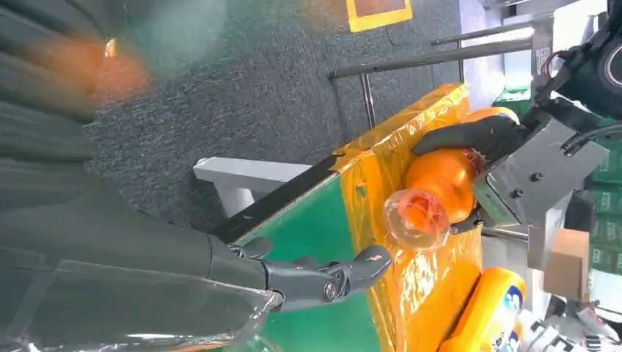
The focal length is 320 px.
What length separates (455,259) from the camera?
527mm

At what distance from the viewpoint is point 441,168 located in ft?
1.151

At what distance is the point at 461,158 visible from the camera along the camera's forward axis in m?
0.353

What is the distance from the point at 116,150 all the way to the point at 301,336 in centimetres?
74.8

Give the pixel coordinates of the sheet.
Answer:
(411, 294)

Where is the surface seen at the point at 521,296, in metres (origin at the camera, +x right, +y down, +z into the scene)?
(0.382, 0.216, 0.570)

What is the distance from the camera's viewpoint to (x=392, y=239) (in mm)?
375

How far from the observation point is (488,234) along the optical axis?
4.017 ft

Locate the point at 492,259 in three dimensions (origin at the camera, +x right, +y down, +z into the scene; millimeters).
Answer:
(717, 325, 1247)

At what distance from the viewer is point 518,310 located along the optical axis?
1.826 feet

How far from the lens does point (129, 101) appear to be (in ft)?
2.700

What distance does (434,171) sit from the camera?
0.352 meters
